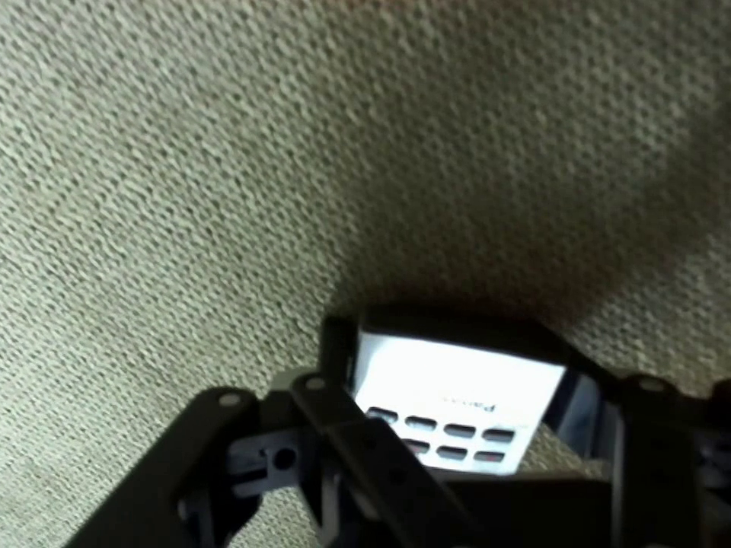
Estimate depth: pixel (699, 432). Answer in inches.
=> 4.6 inches
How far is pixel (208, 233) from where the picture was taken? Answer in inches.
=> 5.8 inches
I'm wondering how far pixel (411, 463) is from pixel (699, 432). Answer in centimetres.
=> 6.4 centimetres
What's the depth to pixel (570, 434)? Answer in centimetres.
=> 13.7 centimetres
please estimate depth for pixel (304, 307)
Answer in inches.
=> 6.3 inches
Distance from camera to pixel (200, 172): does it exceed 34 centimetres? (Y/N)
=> N
